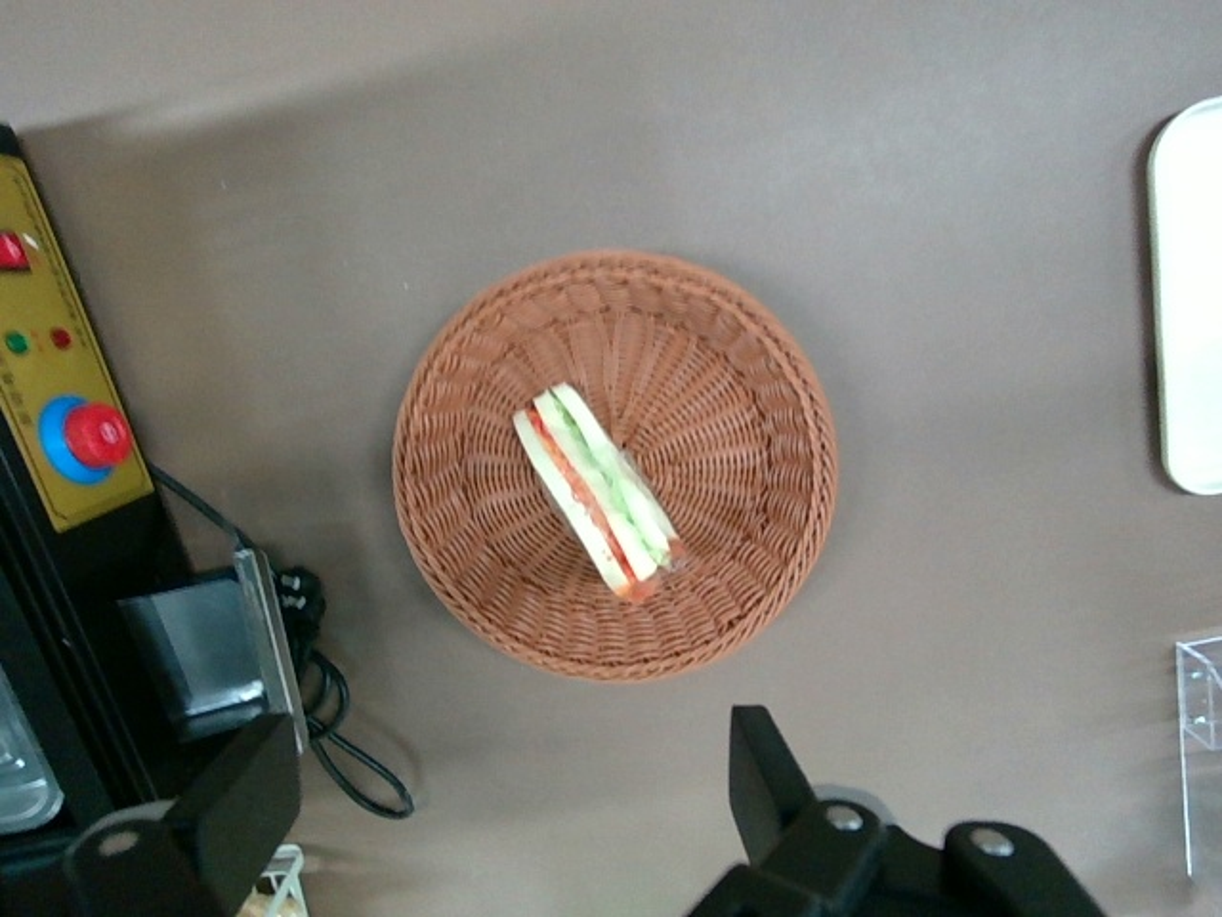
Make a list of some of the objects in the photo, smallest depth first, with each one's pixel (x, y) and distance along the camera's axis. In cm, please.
wrapped sandwich: [594, 486], 45.3 cm
brown wicker basket: [732, 428], 52.2 cm

